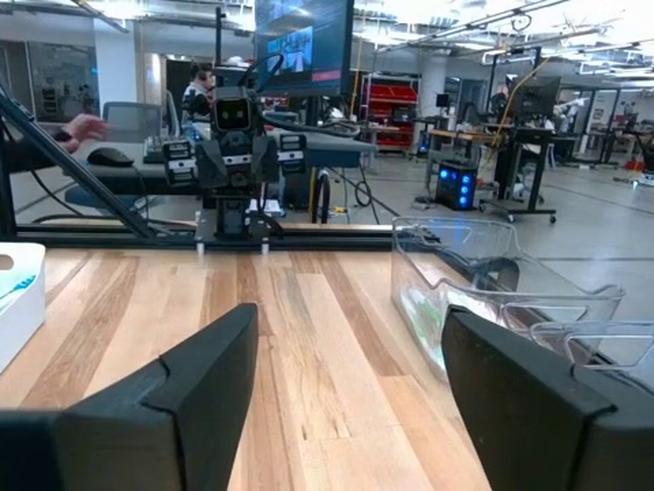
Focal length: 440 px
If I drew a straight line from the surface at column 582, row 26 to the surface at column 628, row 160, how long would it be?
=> approximately 5.5 feet
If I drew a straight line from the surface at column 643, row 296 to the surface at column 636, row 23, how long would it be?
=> approximately 11.8 feet
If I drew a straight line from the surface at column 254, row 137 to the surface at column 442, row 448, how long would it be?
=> approximately 1.3 feet
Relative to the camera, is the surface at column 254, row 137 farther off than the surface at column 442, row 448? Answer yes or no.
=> yes
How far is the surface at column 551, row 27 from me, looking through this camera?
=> approximately 16.8 feet
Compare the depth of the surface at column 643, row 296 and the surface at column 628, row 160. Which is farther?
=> the surface at column 628, row 160
